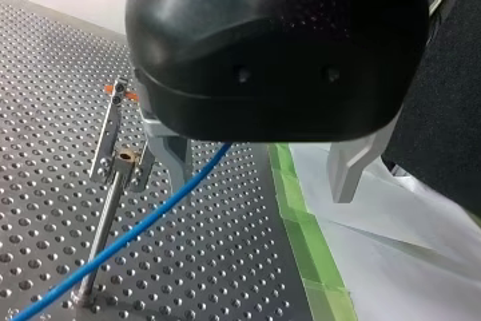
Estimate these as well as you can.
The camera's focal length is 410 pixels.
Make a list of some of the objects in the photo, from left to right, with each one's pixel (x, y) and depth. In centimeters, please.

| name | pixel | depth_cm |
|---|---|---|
| metal post stand | [124, 162] | 23.2 |
| green tape | [329, 300] | 39.1 |

